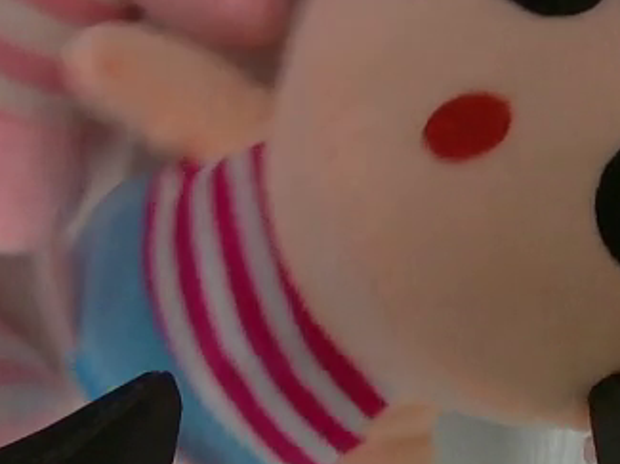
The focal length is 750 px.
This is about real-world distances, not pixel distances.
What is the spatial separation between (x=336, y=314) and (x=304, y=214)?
19 mm

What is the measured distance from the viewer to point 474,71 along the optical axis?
12.1 centimetres

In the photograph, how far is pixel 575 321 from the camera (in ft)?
0.400

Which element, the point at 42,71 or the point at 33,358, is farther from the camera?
the point at 33,358

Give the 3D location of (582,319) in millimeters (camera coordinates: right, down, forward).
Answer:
(46, 15, 122)

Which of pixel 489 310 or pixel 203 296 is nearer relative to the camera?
pixel 489 310

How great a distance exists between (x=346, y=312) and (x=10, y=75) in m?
0.103

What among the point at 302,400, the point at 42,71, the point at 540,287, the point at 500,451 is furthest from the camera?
the point at 500,451

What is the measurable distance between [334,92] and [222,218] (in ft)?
0.123

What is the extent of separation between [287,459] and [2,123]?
0.104 meters

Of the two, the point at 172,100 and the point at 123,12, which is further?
the point at 123,12

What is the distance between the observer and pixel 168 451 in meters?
0.145

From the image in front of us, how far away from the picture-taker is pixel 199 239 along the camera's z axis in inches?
6.02

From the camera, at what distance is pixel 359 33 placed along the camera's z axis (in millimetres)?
128

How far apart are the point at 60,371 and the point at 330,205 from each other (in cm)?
14.4

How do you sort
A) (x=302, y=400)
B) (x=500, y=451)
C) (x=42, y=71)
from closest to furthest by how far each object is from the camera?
1. (x=302, y=400)
2. (x=42, y=71)
3. (x=500, y=451)

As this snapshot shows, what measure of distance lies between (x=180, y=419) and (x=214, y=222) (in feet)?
0.135

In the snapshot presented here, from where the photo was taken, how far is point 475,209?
12.0cm

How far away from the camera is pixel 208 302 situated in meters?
0.151

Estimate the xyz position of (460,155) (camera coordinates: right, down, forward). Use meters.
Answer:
(0.024, -0.012, 0.120)

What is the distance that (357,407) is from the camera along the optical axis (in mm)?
148

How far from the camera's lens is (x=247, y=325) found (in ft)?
0.482

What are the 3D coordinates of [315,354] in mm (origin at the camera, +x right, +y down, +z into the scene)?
(1, 24, 143)
